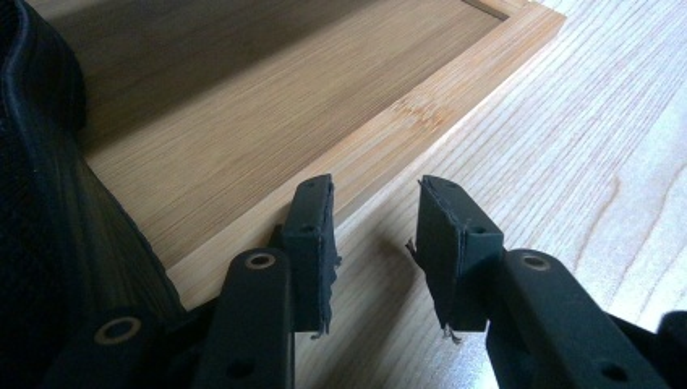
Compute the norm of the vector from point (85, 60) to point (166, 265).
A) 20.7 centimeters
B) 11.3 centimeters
B
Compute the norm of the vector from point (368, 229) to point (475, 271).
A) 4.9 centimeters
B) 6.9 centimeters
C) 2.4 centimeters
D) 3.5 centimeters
A
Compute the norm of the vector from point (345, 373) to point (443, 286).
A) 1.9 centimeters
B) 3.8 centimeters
B
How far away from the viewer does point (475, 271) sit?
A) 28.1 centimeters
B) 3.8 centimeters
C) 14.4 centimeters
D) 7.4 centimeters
D
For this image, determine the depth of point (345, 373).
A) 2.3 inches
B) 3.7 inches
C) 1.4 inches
B
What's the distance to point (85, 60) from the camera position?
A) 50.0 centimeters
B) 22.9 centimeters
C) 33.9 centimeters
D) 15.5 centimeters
D
